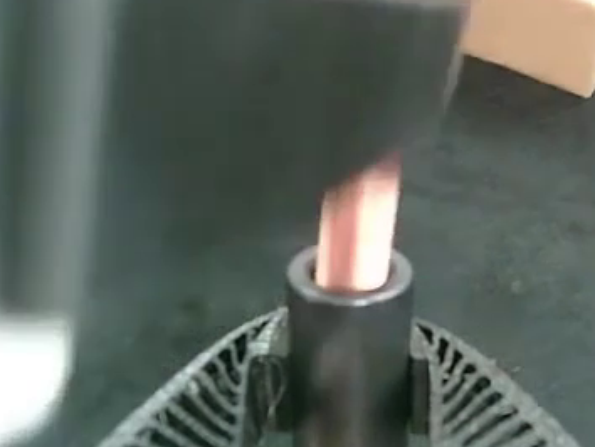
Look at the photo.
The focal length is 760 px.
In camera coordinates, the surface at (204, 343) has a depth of 21.3 cm.
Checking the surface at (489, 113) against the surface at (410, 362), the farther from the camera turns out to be the surface at (489, 113).
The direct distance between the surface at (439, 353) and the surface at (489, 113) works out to 12.7 cm.
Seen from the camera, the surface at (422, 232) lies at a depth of 21.6 cm.
